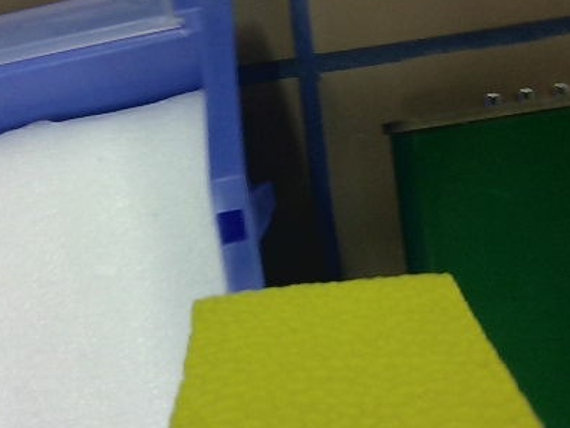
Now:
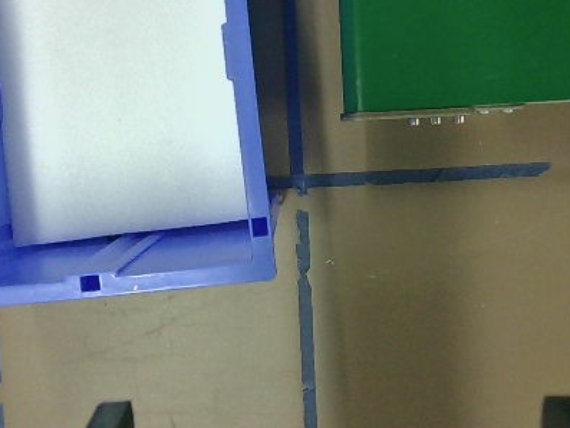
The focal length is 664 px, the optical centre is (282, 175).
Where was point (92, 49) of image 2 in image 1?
[65, 384]
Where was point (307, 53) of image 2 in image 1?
hidden
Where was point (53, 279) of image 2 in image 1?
out of view
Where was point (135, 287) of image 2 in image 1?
out of view
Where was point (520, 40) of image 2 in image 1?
out of view
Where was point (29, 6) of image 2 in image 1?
out of view
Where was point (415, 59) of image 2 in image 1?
[536, 393]
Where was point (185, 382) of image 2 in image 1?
out of view
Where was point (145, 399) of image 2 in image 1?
out of view
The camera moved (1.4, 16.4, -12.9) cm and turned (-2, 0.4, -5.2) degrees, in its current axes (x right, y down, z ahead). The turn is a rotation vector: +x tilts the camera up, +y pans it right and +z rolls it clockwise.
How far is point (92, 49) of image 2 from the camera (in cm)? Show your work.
Same point in image 1: (65, 384)
Lens distortion: small
Without the rotation = (65, 384) rotated by (2, -0.4, 5.2) degrees = (45, 339)
Shift in y = 339 - 49 = 290 px
Pixels from centre = 339 - 175 = 164 px
Depth = (focal length · move down - pixels from centre · move ahead) / shift = (664 · 16.4 - 164 · (-12.9)) / 290 = (10889.6 - (-2115.6)) / 290 = 13005.2 / 290 = 44.8 cm
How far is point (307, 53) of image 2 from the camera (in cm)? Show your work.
Same point in image 1: hidden, so can't triangulate
Depth ≈ 48.4 cm
